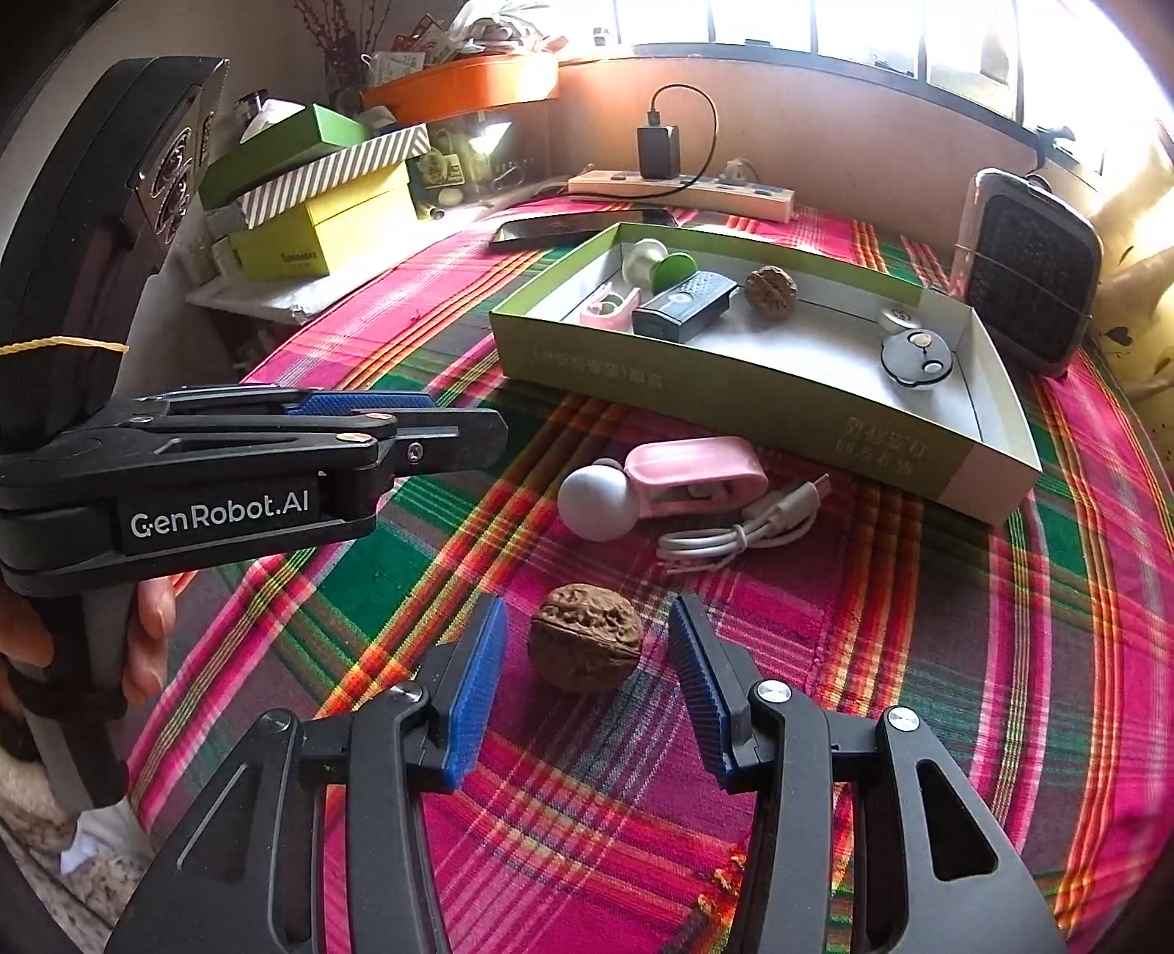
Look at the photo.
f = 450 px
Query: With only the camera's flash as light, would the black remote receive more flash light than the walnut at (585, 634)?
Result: No
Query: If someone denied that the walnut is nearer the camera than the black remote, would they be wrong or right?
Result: Wrong
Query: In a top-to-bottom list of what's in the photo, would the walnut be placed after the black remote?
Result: Yes
